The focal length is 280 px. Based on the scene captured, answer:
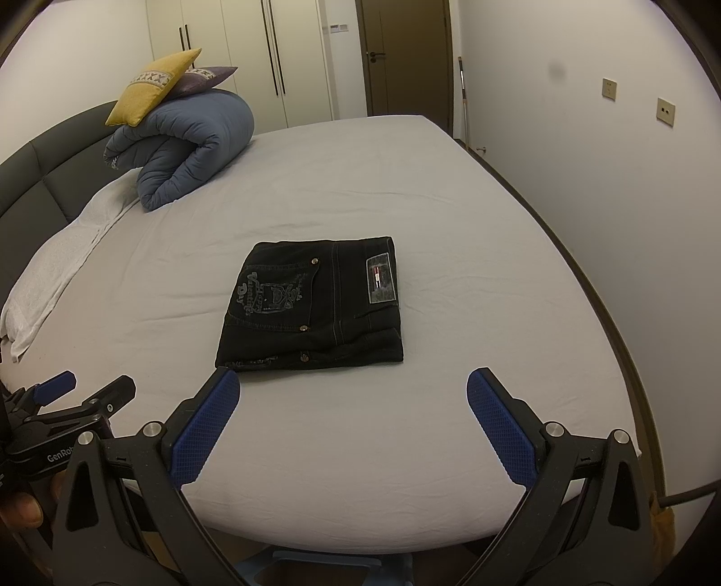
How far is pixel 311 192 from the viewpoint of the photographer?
0.69 meters

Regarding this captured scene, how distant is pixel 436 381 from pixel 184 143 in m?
1.11

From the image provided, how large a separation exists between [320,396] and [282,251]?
26.0cm

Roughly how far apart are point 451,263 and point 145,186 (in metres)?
1.12

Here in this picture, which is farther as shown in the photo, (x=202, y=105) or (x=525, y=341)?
(x=202, y=105)

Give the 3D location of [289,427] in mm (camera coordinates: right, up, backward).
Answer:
(-74, -162, -296)

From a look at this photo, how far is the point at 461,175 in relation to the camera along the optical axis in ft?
2.29

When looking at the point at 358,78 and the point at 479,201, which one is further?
the point at 358,78

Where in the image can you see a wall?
[608,180]

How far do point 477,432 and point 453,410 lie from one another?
1.66 inches

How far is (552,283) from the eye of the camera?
39.9 cm

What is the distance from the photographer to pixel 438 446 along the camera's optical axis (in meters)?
0.27

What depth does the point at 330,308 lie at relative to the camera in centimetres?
38.9

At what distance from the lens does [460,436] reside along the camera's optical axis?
0.879 feet

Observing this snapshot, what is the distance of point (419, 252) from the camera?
0.48 meters

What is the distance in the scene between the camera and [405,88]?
86.06 inches

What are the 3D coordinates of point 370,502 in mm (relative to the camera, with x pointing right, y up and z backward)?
(19, -221, -228)
